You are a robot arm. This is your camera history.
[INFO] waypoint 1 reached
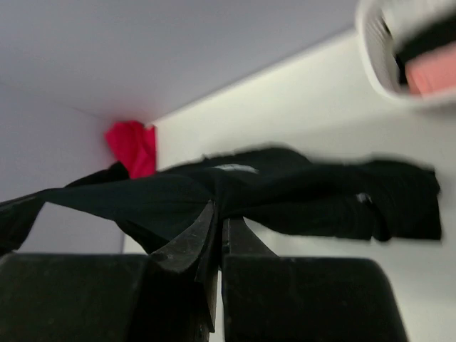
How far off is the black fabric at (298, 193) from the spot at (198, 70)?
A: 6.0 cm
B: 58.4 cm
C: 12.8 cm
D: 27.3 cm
B
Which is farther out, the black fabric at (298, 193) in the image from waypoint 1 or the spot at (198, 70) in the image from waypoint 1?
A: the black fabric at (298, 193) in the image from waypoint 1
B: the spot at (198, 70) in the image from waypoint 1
B
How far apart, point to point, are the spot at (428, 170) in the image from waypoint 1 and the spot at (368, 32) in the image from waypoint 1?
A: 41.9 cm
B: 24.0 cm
B
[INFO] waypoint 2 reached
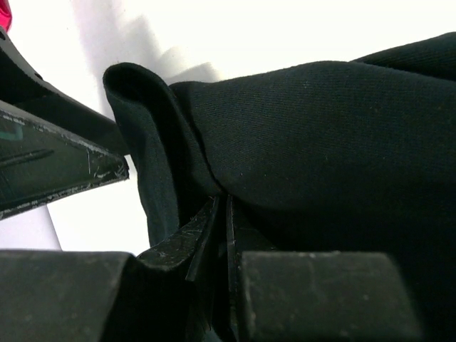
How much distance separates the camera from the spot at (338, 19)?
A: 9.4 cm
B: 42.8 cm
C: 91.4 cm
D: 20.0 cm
A
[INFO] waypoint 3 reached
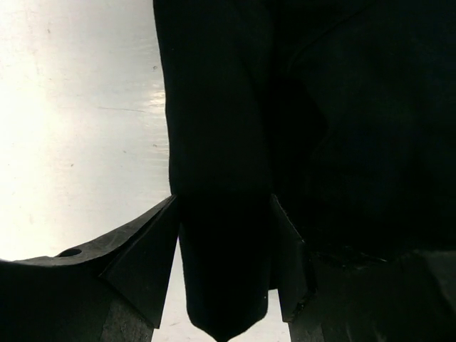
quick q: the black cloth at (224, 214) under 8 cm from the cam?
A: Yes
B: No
B
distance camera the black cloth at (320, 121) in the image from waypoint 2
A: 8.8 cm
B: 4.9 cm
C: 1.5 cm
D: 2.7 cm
A
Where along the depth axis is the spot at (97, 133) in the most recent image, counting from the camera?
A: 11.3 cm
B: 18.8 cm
B
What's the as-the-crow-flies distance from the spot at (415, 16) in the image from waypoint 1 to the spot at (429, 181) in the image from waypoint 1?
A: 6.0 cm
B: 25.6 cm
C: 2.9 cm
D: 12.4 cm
B
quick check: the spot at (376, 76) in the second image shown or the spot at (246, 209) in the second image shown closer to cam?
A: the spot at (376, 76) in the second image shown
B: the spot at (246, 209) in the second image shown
A
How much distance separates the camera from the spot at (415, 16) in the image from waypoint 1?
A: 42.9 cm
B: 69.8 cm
A
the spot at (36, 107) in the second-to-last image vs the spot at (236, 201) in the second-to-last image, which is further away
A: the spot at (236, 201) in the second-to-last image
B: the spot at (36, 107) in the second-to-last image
B
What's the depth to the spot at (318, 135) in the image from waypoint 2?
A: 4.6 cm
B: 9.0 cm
B
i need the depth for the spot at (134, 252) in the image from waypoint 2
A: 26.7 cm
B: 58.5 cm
A
